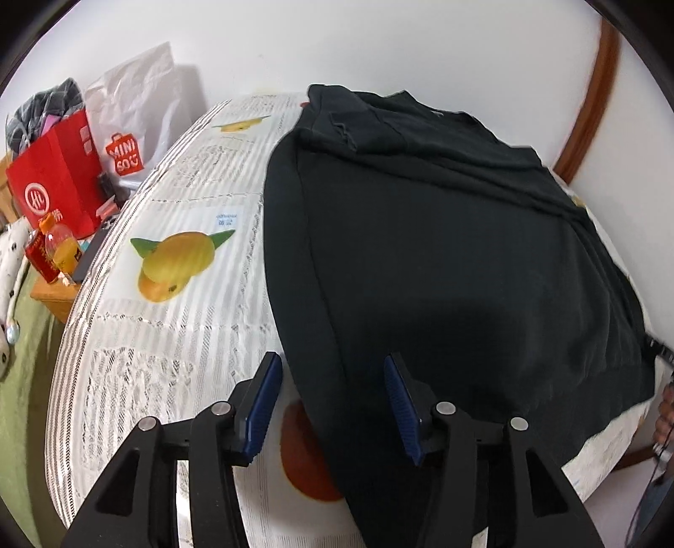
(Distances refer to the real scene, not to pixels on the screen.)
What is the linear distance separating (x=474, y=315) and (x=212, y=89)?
0.571 meters

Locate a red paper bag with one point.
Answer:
(55,177)

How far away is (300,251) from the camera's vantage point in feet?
0.484

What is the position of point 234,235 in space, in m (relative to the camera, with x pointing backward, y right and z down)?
(-0.164, -0.068, -0.038)

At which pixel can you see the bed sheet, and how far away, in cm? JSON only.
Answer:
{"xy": [181, 261], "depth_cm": 14.6}

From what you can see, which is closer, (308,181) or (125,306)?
(125,306)

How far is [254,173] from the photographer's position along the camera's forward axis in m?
0.209

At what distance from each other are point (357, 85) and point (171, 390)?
0.548 meters

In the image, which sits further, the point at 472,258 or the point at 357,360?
the point at 472,258

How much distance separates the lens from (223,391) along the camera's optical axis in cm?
10.8

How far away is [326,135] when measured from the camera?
223 mm

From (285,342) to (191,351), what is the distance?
5.1cm

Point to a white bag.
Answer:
(131,110)

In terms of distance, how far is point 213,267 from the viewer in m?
0.147

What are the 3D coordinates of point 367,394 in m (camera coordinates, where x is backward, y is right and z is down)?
(-0.113, 0.016, 0.048)

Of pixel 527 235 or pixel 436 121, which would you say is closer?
pixel 527 235

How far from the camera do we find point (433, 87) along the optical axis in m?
0.377

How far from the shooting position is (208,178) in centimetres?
19.9

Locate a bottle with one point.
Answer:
(59,249)

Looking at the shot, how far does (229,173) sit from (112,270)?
13.4 cm

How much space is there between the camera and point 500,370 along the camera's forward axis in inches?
5.04

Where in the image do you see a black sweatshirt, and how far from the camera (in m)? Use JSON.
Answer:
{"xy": [442, 236], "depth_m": 0.186}
